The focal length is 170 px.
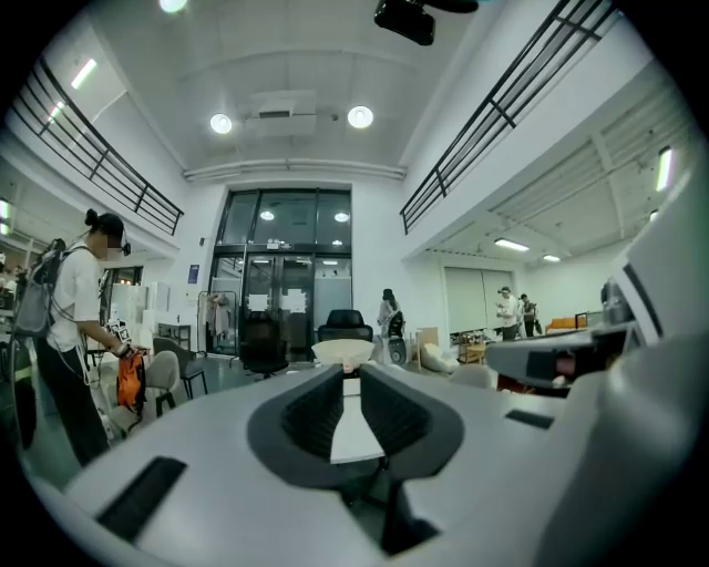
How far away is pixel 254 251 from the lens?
11.720 feet

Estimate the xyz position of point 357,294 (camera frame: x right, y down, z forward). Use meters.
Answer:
(0.109, 0.224, 3.525)

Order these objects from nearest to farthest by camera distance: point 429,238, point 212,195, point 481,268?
point 429,238 → point 212,195 → point 481,268

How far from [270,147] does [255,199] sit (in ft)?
5.146

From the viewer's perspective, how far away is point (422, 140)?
2.928m

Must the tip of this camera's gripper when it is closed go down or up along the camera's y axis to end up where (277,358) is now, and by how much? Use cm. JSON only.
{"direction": "down", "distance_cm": 99.1}

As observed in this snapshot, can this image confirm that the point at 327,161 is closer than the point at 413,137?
No

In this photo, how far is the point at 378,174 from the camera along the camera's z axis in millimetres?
3904

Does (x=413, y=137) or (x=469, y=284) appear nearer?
(x=413, y=137)

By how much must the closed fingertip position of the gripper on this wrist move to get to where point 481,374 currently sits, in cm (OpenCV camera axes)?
(69.0, 44.2, 59.5)

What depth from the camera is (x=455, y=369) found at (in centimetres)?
263.9

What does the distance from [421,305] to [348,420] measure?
3580 millimetres

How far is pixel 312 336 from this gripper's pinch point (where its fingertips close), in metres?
3.644

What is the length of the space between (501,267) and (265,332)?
251.44 inches

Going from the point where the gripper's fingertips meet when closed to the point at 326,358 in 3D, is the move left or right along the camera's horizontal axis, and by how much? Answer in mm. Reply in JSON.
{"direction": "left", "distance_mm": 116}

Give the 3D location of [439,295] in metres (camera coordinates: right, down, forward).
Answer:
(2.102, 0.281, 3.764)

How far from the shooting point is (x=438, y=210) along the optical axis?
8.121 feet

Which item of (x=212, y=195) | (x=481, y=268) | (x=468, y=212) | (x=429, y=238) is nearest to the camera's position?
(x=468, y=212)

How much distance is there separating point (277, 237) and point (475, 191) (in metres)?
4.010

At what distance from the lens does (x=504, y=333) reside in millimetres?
2560

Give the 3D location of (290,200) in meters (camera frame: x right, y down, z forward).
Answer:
(-1.637, -2.212, 4.065)

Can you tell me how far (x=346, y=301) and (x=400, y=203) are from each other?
115.20 inches

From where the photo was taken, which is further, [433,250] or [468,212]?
[433,250]

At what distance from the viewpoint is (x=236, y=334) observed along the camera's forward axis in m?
3.209

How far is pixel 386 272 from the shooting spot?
12.121ft

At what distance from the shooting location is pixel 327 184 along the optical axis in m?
4.035

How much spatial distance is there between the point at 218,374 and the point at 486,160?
4.959 metres
